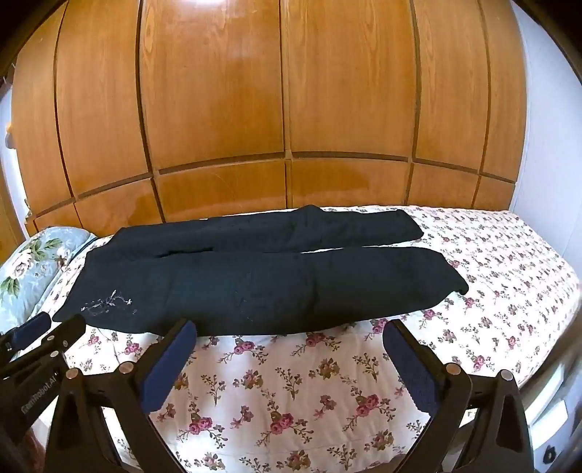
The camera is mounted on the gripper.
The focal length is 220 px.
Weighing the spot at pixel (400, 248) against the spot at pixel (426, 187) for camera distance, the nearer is the spot at pixel (400, 248).
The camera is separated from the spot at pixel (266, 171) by 57 cm.
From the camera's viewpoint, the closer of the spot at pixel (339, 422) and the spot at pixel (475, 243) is the spot at pixel (339, 422).
